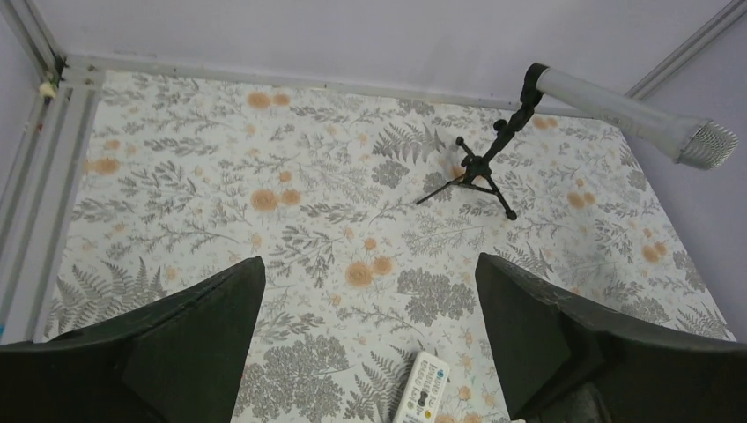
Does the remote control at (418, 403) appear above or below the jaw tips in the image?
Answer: The remote control at (418, 403) appears below the jaw tips in the image.
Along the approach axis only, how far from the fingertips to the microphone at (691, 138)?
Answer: Around 21.3 cm to go.
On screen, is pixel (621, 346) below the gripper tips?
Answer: Yes.
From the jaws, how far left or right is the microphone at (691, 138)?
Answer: Approximately 31.2 cm to the right.
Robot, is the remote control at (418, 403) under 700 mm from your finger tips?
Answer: Yes
